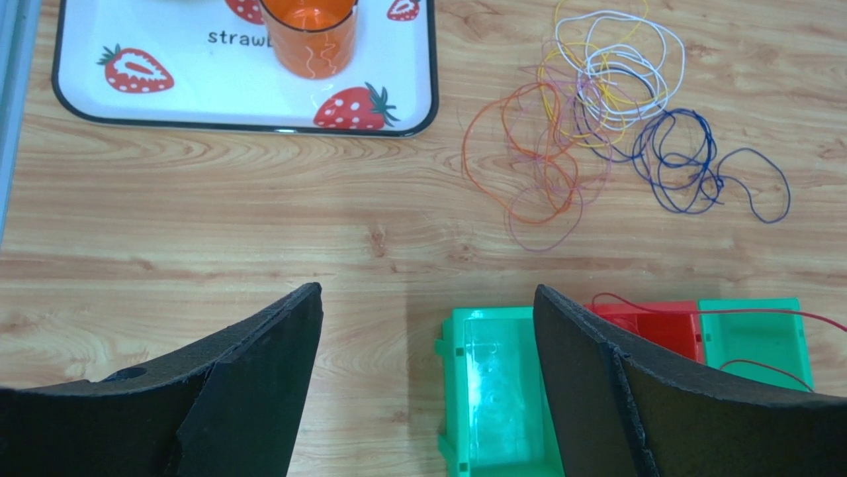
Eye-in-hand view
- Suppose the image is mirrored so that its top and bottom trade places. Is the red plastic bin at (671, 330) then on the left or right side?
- Right.
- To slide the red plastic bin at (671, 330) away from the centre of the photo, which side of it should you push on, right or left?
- Left.
